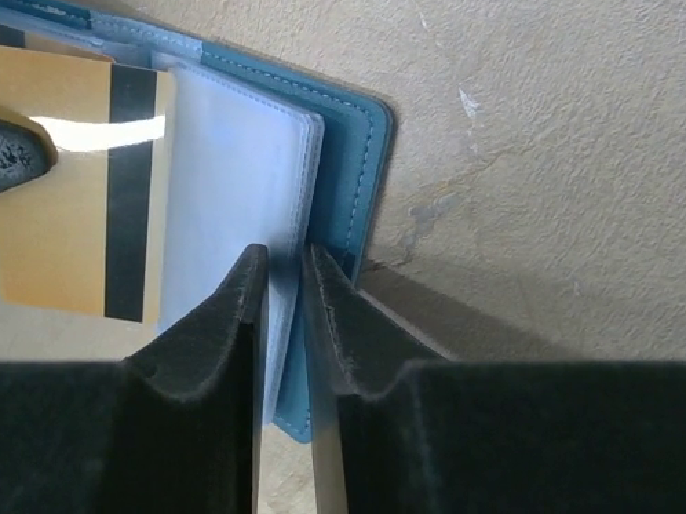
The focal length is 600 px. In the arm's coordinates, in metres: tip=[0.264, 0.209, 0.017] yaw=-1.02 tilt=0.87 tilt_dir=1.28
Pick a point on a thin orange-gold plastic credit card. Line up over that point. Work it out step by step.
Thin orange-gold plastic credit card: pixel (79, 223)
Spot straight below the gripper: (286, 253)
Gap right in the image ~ -0.068 m
Gap up in the image ~ -0.003 m
Image right, in the arm's axes = (cos(yaw), sin(yaw)) = (cos(-1.02), sin(-1.02)) = (0.523, -0.852)
Image up, in the arm's axes = (-sin(yaw), cos(yaw)) = (0.852, 0.523)
Move = gap right * image right + gap up * image up = -0.068 * (0.523, -0.852) + (-0.003) * (0.852, 0.523) = (-0.038, 0.056) m
Target = tip + move = (0.264, 0.209) + (-0.038, 0.056) = (0.226, 0.265) m
Distance to move = sqrt((-0.038)**2 + 0.056**2) = 0.068 m
Lined up before moving (within 0.02 m)? 0.068 >= 0.02, so no
